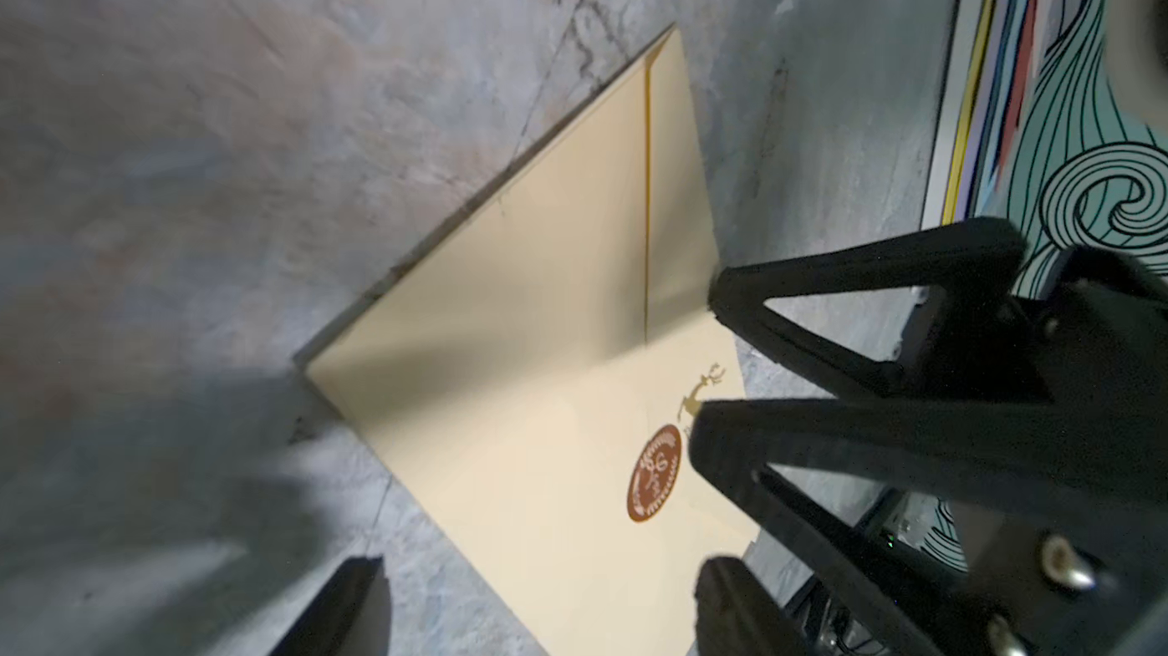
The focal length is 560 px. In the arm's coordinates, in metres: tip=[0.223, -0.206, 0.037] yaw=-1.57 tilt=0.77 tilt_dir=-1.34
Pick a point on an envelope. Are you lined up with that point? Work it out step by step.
Envelope: pixel (522, 378)
Going straight down, the gripper lands at: (437, 484)
Error right in the picture ≈ 0.023 m
Error up in the picture ≈ 0.015 m
Picture right, in the arm's axes = (cos(yaw), sin(yaw)) = (cos(-1.57), sin(-1.57)) = (0.001, -1.000)
Picture up, in the arm's axes = (-sin(yaw), cos(yaw)) = (1.000, 0.001)
Move = error right · picture right + error up · picture up = 0.023 · (0.001, -1.000) + 0.015 · (1.000, 0.001) = (0.015, -0.023) m
Target = tip + move = (0.223, -0.206) + (0.015, -0.023) = (0.238, -0.229) m
Length of the move = √(0.015² + (-0.023)²) = 0.027 m
Lined up (within 0.02 m)? 0.027 ≥ 0.02, so no
